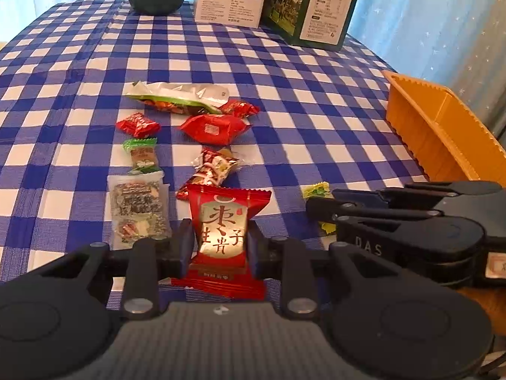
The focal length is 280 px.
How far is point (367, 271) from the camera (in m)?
0.077
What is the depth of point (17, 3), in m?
0.738
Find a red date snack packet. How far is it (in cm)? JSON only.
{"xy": [224, 232], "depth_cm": 13.8}
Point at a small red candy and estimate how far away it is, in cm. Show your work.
Location: (138, 125)
Edge pixels: (131, 137), (144, 115)
Apparent size = √((144 - 131)² + (137 - 115)²) = 26 px
Physical size ≈ 2.3 cm
Distance = focal length × physical size / apparent size = 280 × 2.3 / 26 = 24.8 cm
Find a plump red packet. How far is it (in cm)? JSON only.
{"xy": [215, 129], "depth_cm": 25.3}
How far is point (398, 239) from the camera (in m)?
0.104
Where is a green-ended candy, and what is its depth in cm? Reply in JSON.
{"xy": [143, 155], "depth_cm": 22.8}
